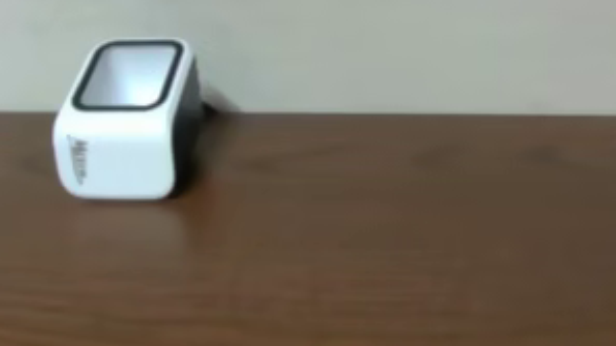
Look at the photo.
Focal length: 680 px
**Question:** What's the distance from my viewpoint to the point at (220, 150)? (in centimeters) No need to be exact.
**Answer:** 57cm.

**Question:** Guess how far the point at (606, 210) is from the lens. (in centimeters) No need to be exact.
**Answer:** 46cm.

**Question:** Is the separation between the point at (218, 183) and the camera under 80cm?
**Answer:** Yes.

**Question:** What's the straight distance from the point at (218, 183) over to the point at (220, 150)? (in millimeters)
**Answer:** 60mm.

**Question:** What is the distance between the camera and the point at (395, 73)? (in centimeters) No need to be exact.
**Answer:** 60cm.

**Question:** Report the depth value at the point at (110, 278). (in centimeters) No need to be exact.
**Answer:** 42cm.

